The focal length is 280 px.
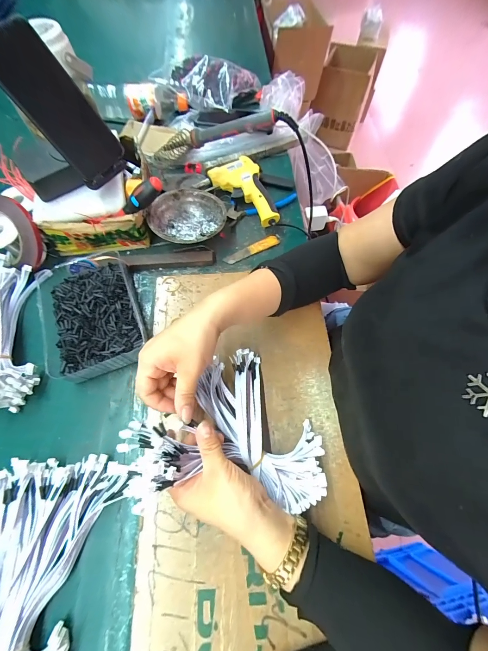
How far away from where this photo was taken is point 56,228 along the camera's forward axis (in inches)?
16.74

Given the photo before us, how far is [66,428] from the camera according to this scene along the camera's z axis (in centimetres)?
37.0

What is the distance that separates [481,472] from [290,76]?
76.4cm

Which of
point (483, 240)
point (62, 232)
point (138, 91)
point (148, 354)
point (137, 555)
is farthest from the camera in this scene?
point (138, 91)

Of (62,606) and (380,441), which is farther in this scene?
(62,606)

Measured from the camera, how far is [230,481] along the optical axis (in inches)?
10.32

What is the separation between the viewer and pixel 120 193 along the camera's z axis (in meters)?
0.43

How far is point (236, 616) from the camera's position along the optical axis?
0.935 ft

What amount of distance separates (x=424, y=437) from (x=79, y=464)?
366 millimetres

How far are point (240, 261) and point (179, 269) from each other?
0.339 ft

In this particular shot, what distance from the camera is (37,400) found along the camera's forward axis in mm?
384

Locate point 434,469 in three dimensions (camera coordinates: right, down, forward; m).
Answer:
(0.122, 0.092, 0.178)

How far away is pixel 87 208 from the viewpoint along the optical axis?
432mm

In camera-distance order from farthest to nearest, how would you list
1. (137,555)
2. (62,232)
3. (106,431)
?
(62,232), (106,431), (137,555)

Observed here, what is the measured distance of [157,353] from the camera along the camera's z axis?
10.78 inches

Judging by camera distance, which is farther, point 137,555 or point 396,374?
point 137,555

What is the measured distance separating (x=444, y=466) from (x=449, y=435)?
0.75 inches

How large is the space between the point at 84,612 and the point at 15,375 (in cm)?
27.4

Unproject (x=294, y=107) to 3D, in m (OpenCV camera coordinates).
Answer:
(0.112, -0.483, 0.615)

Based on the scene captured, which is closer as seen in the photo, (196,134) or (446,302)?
(446,302)

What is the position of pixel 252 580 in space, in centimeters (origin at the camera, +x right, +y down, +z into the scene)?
(0.9, 27.4, 29.8)

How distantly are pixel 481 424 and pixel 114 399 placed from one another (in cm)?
38.8

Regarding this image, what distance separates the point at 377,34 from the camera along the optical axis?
5.492 ft
